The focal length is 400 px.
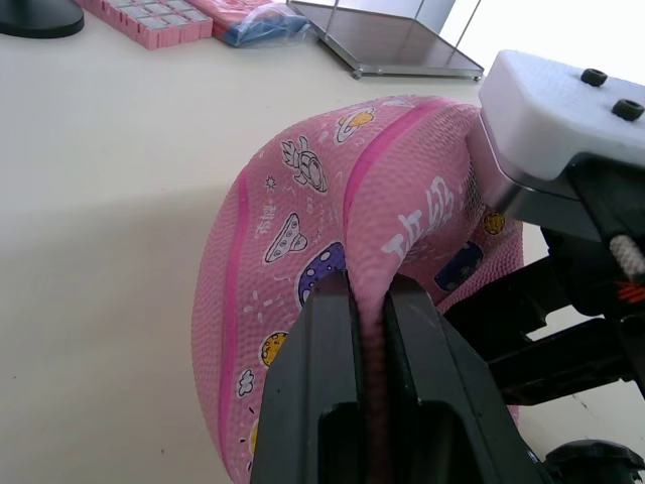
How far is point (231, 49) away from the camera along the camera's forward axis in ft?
1.473

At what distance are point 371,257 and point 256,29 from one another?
463 millimetres

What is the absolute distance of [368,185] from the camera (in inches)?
3.27

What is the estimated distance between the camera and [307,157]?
0.120 metres

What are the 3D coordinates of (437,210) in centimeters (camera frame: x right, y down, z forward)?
(2.5, -0.6, 8.8)

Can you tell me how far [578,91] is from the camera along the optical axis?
8.4 centimetres

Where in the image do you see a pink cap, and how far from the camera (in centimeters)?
(302,252), 11.8 centimeters

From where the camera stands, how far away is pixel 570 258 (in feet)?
0.406

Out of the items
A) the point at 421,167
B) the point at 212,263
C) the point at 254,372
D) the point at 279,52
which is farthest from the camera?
the point at 279,52

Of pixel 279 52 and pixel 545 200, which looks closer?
pixel 545 200

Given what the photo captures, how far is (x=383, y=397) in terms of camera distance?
70 mm

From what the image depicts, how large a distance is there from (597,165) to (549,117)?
0.013 m

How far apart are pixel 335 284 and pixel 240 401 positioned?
57mm

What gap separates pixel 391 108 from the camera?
0.353 feet

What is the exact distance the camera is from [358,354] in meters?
0.065

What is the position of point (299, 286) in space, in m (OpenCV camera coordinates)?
(-0.007, 0.013, 0.114)

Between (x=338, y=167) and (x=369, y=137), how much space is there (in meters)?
0.010

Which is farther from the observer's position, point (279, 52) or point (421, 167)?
point (279, 52)
